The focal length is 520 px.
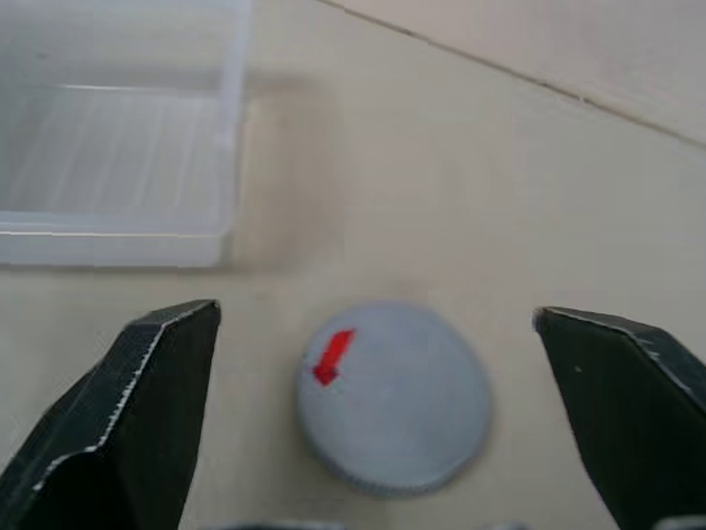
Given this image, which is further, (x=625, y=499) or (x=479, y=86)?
(x=479, y=86)

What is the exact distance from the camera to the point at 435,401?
0.132m

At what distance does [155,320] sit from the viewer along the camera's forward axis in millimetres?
78

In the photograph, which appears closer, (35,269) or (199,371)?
(199,371)

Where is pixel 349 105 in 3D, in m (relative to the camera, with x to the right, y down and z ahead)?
(-0.002, -0.067, 0.216)

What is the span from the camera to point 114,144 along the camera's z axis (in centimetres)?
18.6

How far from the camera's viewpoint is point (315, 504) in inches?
4.59

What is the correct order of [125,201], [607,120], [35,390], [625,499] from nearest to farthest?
[625,499] < [35,390] < [125,201] < [607,120]

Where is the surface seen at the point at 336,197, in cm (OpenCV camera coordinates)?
(-0.6, -2.3, 18.0)

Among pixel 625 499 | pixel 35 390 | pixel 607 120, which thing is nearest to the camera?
pixel 625 499

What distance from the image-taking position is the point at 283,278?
0.154m

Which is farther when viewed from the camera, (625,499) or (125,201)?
(125,201)

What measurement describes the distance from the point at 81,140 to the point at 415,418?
0.154m

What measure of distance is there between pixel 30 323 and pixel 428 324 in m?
0.109

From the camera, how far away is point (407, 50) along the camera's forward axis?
0.834 feet

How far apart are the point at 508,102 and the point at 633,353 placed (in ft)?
0.612

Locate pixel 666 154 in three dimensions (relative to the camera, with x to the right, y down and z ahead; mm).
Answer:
(137, -48, 227)

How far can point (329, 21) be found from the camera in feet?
0.855

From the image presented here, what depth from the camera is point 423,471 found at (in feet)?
0.395

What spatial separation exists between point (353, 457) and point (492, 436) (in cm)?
3.7

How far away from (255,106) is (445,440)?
0.149m

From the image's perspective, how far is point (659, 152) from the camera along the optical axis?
0.227 m

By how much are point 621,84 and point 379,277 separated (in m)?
0.174
